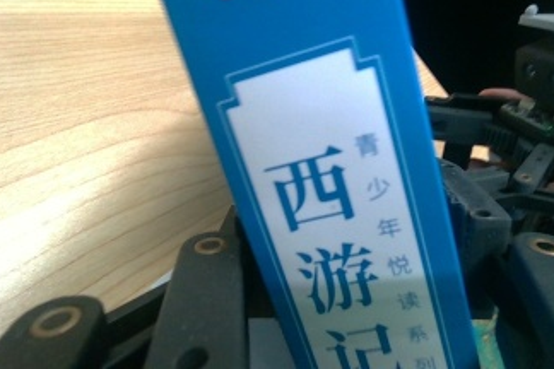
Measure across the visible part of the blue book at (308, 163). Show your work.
Real size ≈ 3.5 cm
Edges: (228, 181), (430, 137)
Size in the image = sqrt((430 - 228)^2 + (181 - 137)^2) = 207 px
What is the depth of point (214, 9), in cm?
5.6
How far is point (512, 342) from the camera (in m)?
0.070
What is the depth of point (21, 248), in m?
0.120
